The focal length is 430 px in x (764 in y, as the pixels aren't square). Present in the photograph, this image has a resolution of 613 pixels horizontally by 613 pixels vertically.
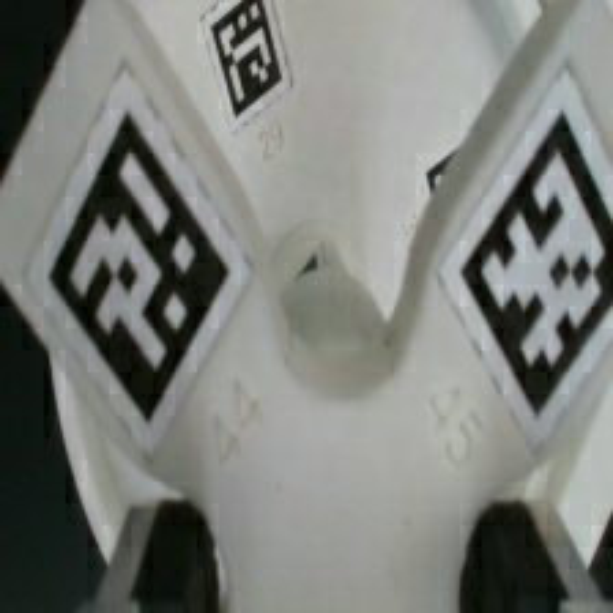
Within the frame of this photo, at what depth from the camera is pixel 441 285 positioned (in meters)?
0.063

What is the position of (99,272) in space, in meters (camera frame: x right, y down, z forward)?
(-0.029, -0.002, 0.060)

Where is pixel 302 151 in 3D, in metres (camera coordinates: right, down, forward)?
(-0.003, -0.033, 0.171)

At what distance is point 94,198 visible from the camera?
58 millimetres

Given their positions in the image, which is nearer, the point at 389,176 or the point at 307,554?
the point at 307,554

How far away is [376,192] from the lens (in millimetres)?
175

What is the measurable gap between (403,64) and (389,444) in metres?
0.120

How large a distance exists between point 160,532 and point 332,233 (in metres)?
0.114

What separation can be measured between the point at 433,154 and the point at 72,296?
14.4 centimetres

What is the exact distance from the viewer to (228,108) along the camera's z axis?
6.57 inches

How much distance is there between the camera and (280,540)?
0.072 m

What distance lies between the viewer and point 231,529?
2.83 inches

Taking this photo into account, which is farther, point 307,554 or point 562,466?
point 562,466

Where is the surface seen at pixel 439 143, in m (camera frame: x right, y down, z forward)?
(0.051, -0.035, 0.173)

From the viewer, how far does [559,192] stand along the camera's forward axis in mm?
60

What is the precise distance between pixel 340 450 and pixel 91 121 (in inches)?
1.75

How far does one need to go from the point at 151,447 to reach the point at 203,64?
0.383ft

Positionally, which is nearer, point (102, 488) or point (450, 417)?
point (450, 417)

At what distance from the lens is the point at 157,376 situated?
6.4 cm

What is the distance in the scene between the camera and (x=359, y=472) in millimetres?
70

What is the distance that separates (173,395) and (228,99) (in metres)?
0.114
